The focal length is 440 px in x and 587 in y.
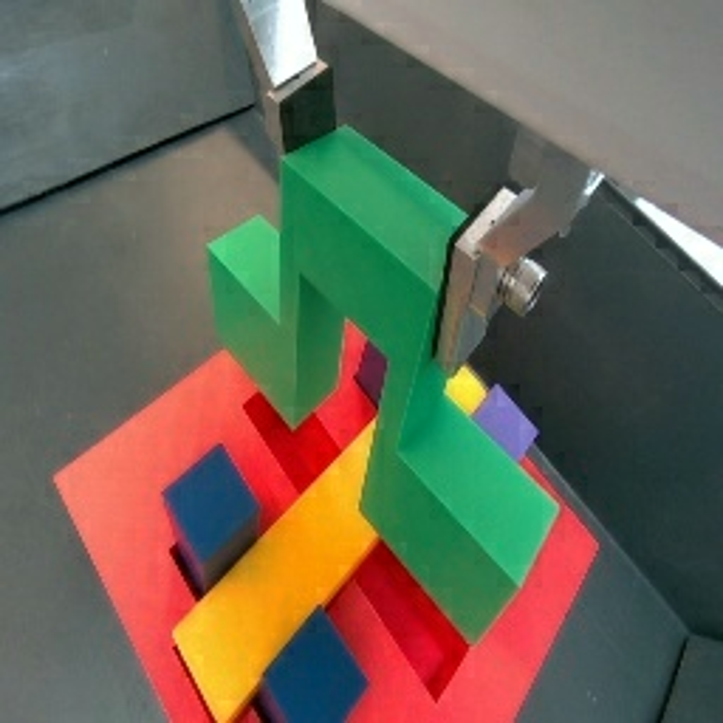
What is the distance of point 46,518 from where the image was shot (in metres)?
0.272

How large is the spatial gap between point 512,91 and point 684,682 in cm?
36.4

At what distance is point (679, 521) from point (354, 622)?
0.814ft

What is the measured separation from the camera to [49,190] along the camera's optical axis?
0.377 m

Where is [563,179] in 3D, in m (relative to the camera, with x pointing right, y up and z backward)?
(0.043, 0.028, -0.089)

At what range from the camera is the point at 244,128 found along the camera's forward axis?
46.5 cm

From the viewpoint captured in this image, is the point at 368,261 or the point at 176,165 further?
the point at 176,165

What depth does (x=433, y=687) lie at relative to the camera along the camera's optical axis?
24.9 cm

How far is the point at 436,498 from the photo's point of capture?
152mm

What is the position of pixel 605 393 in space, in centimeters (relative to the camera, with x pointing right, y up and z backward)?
(18.7, -1.9, -32.5)

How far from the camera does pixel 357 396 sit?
0.292 m

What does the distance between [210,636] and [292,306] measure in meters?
0.115

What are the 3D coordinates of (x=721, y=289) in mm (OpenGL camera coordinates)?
(224, 33, -266)

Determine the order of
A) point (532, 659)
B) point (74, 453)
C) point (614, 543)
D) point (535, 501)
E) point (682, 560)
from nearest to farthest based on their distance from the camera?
point (535, 501)
point (532, 659)
point (74, 453)
point (682, 560)
point (614, 543)

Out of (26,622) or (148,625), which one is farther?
(26,622)

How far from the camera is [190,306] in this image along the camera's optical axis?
0.359 m

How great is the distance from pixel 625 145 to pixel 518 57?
0.063 ft

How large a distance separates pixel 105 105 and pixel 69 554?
0.972ft

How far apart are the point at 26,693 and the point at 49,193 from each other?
0.970ft

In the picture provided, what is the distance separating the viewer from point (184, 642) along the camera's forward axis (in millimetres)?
189

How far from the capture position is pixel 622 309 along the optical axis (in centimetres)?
30.4

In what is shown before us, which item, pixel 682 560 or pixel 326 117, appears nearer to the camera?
pixel 326 117

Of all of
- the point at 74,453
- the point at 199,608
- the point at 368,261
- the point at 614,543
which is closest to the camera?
the point at 368,261
